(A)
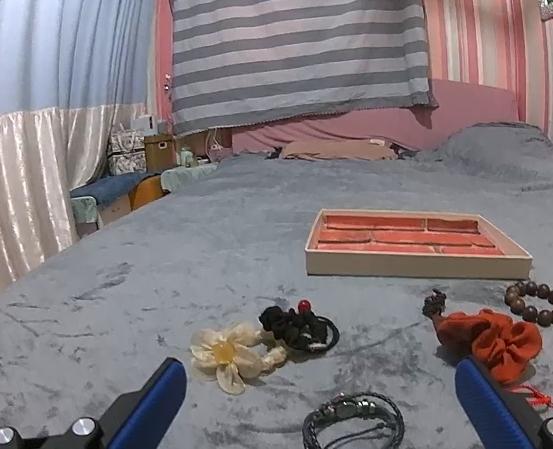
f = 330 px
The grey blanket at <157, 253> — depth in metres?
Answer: Around 0.56 m
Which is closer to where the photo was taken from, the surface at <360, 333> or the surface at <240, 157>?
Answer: The surface at <360, 333>
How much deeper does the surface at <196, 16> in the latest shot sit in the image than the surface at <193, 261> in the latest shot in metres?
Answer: Around 1.44 m
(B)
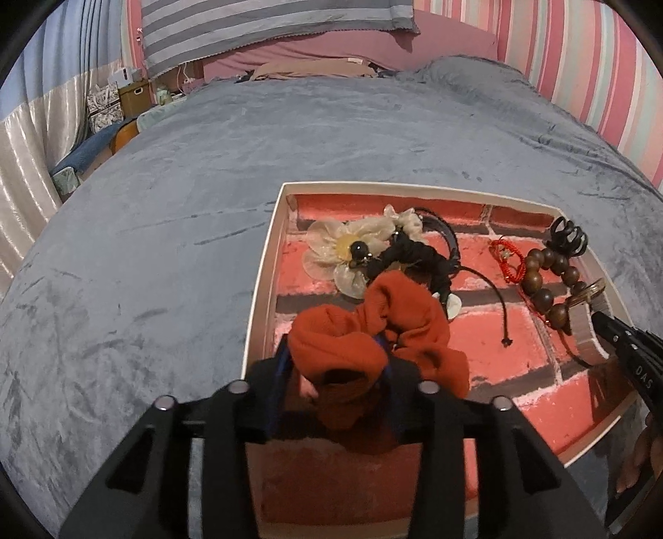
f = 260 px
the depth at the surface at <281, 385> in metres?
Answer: Around 0.08 m
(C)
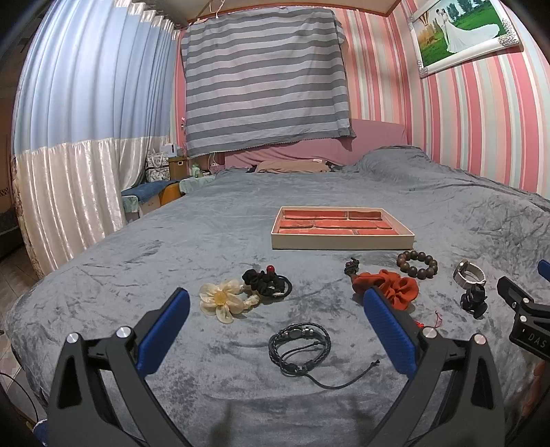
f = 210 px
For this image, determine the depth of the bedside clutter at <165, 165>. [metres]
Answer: Around 1.97 m
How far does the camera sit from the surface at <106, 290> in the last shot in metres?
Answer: Around 0.29 m
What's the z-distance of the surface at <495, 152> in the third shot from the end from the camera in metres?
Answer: Around 1.26 m
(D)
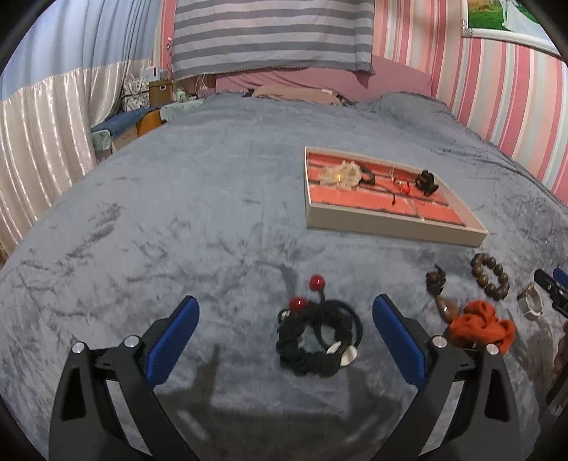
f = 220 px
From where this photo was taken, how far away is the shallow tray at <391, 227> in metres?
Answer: Around 0.27 m
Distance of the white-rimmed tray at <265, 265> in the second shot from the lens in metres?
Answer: Around 0.15 m
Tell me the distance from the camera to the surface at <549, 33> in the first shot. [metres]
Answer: Around 1.22 m
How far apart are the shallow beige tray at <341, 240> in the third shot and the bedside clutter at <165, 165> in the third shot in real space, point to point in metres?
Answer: Around 2.14 m
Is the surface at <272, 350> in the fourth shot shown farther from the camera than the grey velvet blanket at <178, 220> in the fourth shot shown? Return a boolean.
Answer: False
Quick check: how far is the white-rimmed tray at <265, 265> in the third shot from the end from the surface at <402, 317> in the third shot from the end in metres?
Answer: Around 0.08 m
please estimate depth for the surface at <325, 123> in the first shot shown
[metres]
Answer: Around 2.04 m
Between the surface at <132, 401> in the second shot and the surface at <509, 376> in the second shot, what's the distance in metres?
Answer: Around 0.25 m
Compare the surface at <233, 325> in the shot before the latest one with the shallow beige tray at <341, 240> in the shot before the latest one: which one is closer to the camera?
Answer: The surface at <233, 325> in the shot before the latest one
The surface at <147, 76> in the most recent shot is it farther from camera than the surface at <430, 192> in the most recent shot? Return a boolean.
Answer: True
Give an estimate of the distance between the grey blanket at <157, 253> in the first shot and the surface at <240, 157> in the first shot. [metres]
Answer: Around 1.45 m
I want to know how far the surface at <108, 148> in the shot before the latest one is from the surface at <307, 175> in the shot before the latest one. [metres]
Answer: Around 1.61 m
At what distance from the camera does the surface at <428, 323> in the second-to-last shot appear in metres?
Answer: Around 0.22 m
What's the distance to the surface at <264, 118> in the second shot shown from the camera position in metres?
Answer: Around 0.47 m
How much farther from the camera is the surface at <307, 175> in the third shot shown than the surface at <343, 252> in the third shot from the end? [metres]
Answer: 1.42 m
